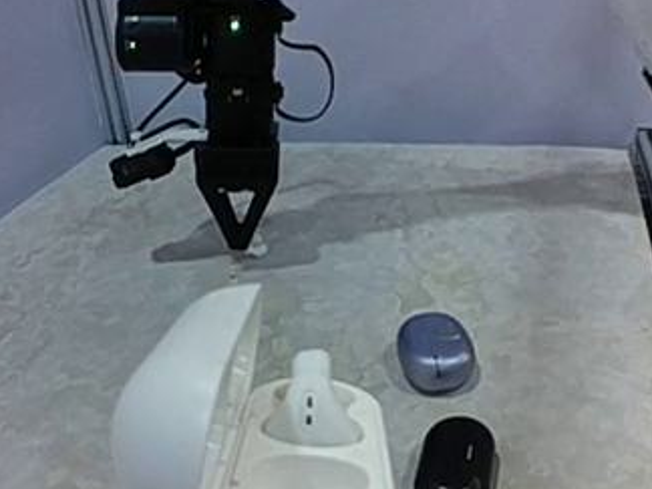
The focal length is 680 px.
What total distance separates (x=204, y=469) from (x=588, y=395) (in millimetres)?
375

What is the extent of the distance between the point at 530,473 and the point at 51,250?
51.3cm

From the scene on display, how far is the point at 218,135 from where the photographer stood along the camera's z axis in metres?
0.537

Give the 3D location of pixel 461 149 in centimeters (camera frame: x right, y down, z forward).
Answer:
(15.7, -10.9, 77.6)

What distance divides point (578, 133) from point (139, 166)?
532 mm

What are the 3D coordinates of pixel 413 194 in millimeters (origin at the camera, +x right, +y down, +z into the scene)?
(88, -51, 688)

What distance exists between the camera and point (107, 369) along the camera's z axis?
0.477m

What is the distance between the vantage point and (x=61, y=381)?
1.537 feet

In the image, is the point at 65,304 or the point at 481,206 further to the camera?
the point at 481,206

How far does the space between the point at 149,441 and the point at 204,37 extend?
1.585 ft

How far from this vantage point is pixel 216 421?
0.081 metres

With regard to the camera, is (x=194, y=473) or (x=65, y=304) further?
(x=65, y=304)

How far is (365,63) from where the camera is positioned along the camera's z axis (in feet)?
2.769

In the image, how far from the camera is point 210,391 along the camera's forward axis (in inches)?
3.25

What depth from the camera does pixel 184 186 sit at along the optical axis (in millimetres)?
767

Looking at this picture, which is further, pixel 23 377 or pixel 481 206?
pixel 481 206

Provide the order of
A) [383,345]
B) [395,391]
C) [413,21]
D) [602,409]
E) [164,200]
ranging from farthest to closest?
1. [413,21]
2. [164,200]
3. [383,345]
4. [395,391]
5. [602,409]

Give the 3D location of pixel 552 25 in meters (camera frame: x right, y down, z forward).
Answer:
(0.267, -0.256, 0.748)

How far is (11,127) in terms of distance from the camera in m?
0.787

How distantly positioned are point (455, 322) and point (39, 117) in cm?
64.3

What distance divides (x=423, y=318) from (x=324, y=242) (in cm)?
18.6

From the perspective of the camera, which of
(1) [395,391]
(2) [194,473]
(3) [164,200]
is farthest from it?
(3) [164,200]

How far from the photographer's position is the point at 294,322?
50.6cm
